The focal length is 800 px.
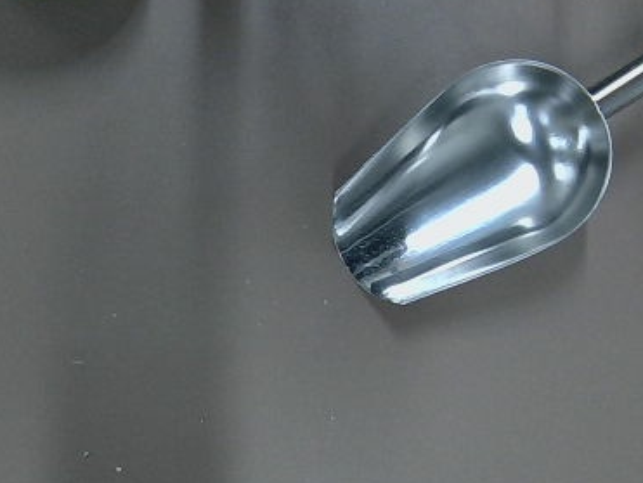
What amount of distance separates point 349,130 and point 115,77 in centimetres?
13.4

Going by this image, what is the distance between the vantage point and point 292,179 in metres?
0.45

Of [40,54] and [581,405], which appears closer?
[581,405]

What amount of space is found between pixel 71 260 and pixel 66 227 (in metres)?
0.02

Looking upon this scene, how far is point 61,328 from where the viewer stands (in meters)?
0.44

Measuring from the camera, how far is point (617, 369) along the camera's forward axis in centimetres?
43.0

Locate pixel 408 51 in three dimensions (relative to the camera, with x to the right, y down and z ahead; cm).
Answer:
(4.8, -10.6, 45.8)

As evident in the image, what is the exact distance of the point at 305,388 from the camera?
0.43 meters

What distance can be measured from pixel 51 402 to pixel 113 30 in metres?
0.21

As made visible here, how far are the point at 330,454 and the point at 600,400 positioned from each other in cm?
14.9

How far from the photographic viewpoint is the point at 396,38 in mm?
459

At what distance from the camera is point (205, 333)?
17.13 inches

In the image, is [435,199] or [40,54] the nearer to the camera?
[435,199]

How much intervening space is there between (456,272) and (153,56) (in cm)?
20.7

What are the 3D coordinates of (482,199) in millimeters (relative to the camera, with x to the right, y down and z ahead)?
(84, -22, 422)

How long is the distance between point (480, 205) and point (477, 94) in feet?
0.19

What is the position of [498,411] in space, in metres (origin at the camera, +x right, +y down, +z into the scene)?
(0.096, 0.092, 0.427)

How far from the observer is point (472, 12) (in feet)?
1.51

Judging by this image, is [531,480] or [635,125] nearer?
[531,480]

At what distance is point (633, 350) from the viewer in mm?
432

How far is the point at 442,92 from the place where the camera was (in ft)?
1.40
